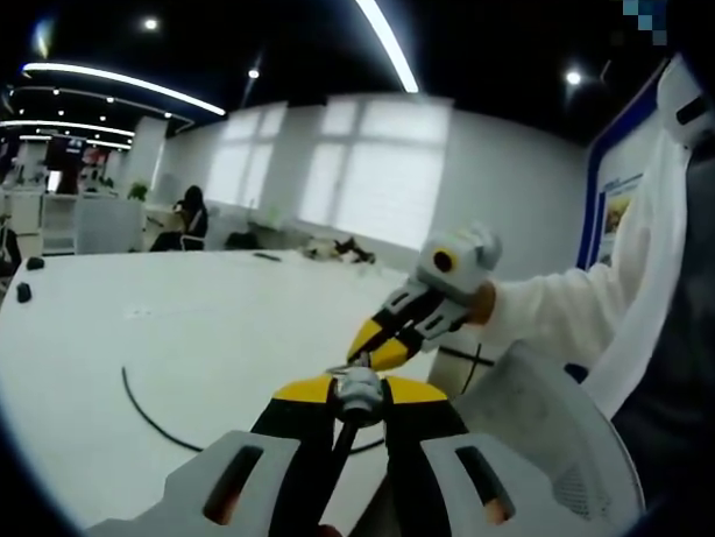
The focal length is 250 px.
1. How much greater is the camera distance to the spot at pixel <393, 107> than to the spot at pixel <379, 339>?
2.16 meters
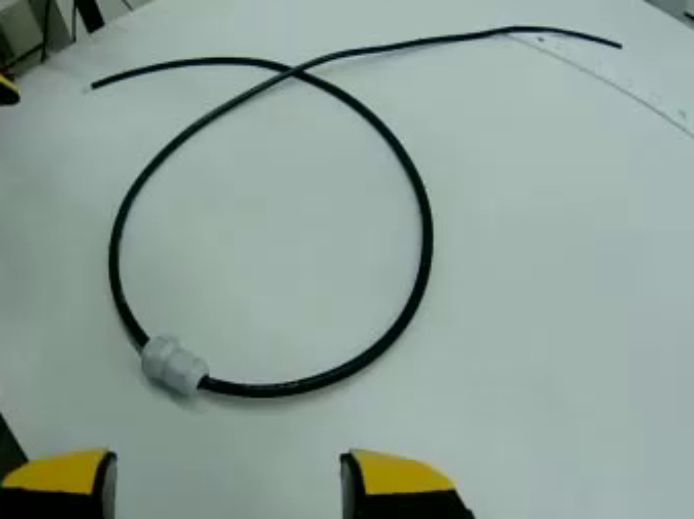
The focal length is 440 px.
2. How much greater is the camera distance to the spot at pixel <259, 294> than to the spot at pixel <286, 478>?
0.06 meters
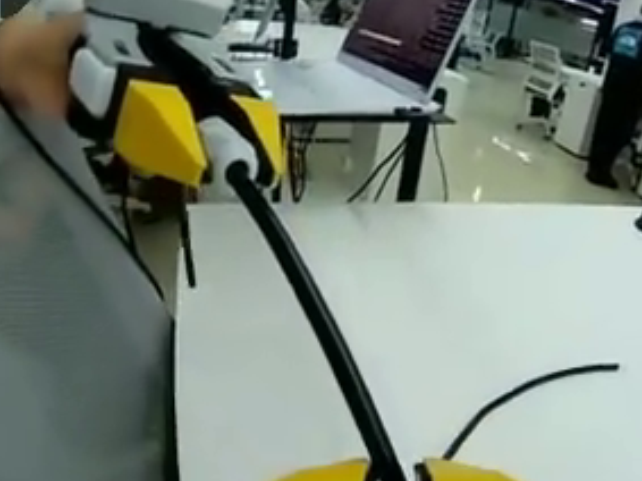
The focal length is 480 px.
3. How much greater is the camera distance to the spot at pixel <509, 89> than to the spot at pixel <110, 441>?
4.72 meters
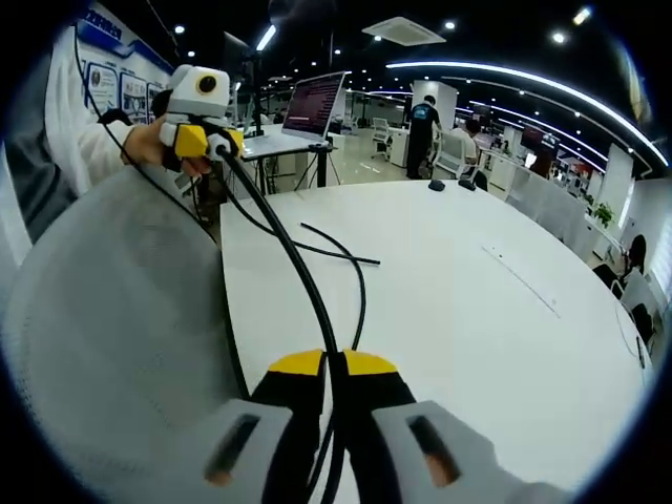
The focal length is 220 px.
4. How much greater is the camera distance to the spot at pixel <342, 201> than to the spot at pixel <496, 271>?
0.22 meters
